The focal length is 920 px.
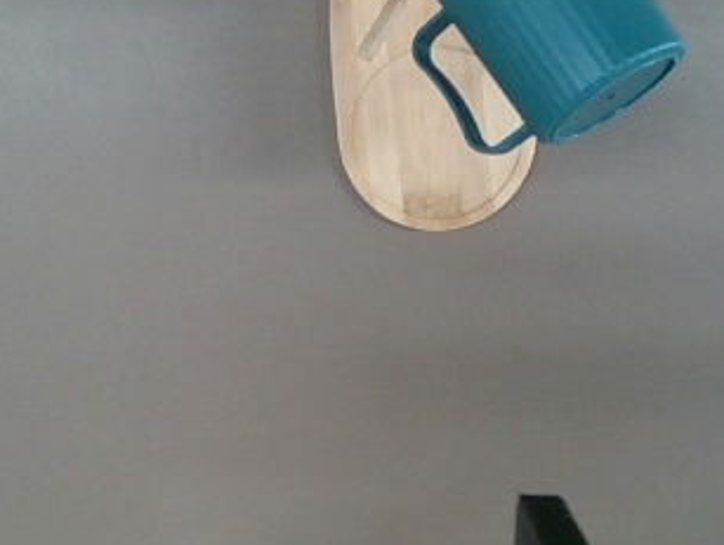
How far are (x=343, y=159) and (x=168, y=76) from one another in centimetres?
13.5

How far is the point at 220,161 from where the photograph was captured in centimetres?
63.7

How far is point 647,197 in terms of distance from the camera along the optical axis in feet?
2.17

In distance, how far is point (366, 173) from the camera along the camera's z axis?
2.090 feet

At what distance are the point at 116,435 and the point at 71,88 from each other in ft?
0.82

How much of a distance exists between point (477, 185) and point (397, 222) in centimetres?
6.2

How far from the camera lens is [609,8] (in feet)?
1.16

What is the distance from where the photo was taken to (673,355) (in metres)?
0.68

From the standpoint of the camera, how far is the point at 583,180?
65.6cm

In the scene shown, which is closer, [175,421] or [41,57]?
[41,57]

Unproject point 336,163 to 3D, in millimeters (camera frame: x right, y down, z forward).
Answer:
(-19, -77, 643)

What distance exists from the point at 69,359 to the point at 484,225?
0.31 meters

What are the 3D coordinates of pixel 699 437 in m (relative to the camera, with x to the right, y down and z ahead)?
(0.244, 0.119, 0.691)

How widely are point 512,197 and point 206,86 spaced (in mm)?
230

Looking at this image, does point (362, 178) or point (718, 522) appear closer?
point (362, 178)

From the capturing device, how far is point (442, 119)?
634 millimetres

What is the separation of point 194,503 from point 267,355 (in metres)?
0.12

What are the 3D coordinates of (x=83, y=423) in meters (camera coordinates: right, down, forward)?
(-0.202, 0.109, 0.660)

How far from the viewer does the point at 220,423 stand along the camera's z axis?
0.67m

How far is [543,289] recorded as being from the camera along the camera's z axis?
667mm
